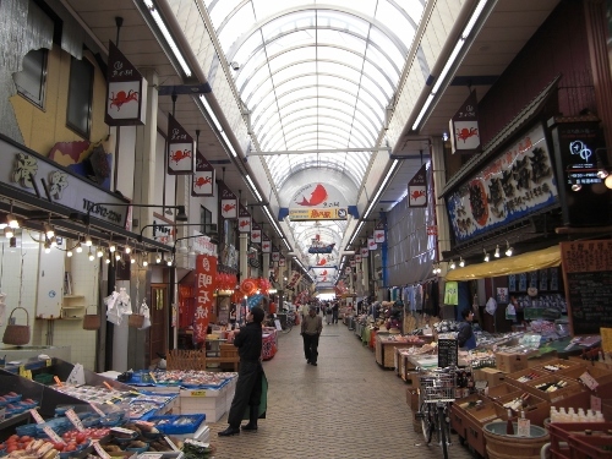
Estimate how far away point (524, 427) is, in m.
4.345
